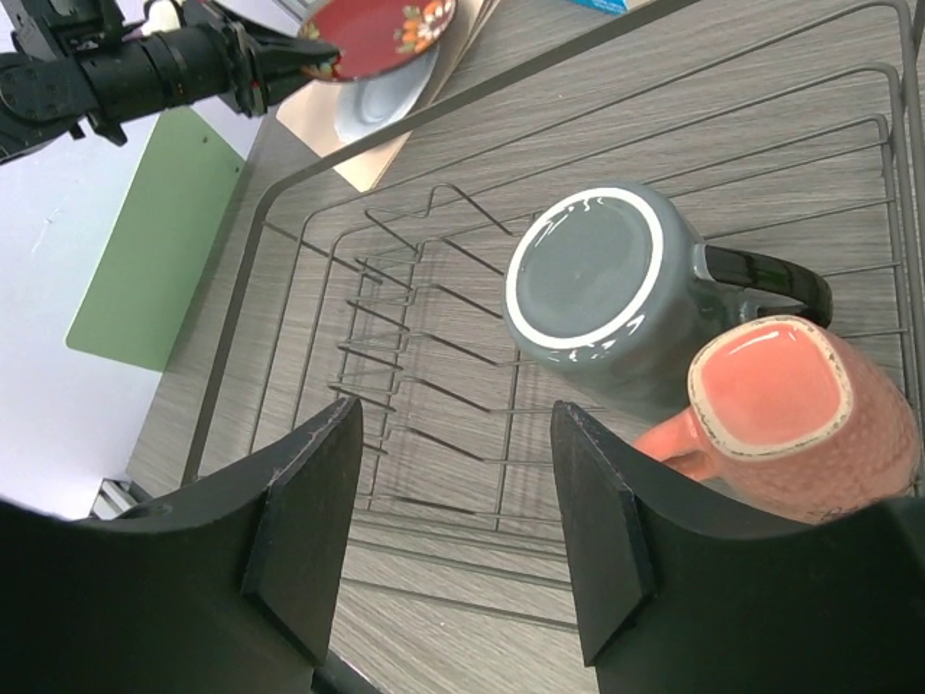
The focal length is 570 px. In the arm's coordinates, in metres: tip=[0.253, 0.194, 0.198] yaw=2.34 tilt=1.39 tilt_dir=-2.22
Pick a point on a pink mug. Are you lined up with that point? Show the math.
Pink mug: pixel (795, 418)
Spot straight below the gripper: (694, 512)
Error right in the picture ≈ 0.068 m
Error up in the picture ≈ 0.004 m
Picture right, in the arm's axes = (cos(yaw), sin(yaw)) = (cos(2.34), sin(2.34)) = (-0.696, 0.718)
Picture up, in the arm's axes = (-sin(yaw), cos(yaw)) = (-0.718, -0.696)
Move = error right × picture right + error up × picture up = 0.068 × (-0.696, 0.718) + 0.004 × (-0.718, -0.696) = (-0.050, 0.046) m
Goal = tip + move = (0.253, 0.194) + (-0.050, 0.046) = (0.203, 0.240) m
Length of the move = √((-0.050)² + 0.046²) = 0.068 m
Lined up (within 0.02 m)? 0.068 ≥ 0.02, so no
